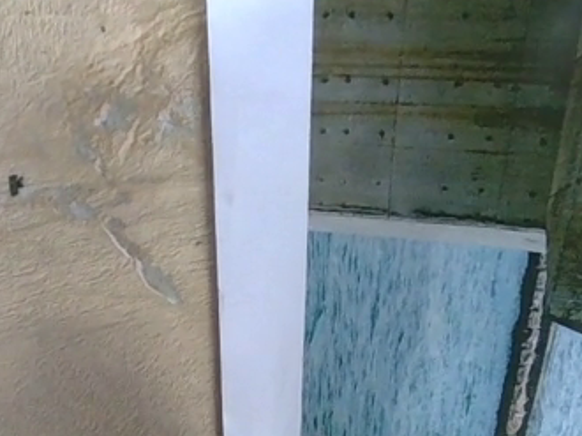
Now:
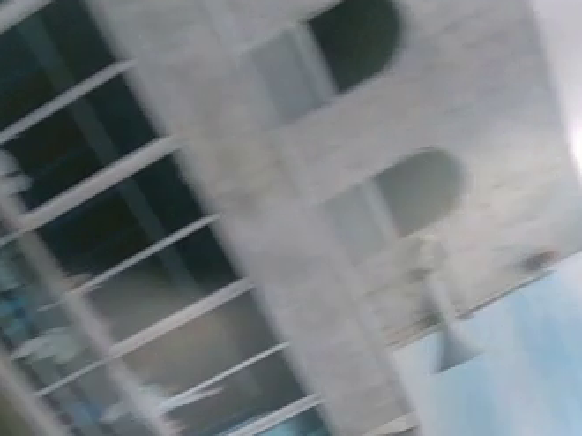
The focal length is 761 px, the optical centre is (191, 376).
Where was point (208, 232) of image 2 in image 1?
out of view
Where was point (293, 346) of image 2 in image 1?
out of view
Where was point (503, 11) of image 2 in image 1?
out of view
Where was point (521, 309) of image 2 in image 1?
out of view
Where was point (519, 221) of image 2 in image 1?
out of view
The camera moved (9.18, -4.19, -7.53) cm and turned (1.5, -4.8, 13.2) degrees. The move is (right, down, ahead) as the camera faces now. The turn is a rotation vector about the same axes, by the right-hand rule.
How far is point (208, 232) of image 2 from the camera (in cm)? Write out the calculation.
In image 1: out of view, so can't triangulate
Depth by eye: about 16.9 cm
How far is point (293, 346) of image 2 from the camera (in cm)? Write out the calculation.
In image 1: out of view, so can't triangulate
Depth by eye: about 18.4 cm
